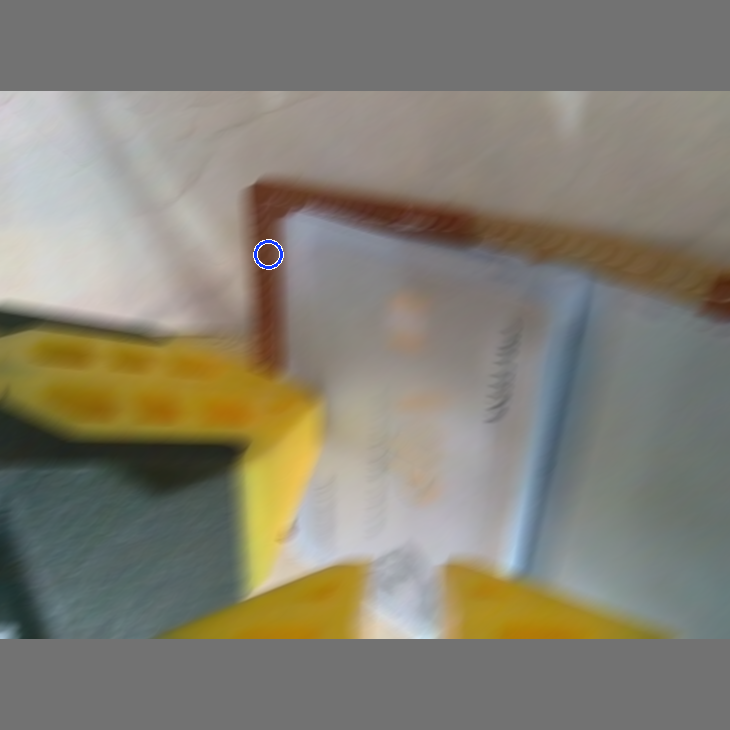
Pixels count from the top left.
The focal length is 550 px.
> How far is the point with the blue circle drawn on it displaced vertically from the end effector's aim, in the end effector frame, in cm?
4.2 centimeters up
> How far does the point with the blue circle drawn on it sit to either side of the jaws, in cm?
3.2 centimeters to the left
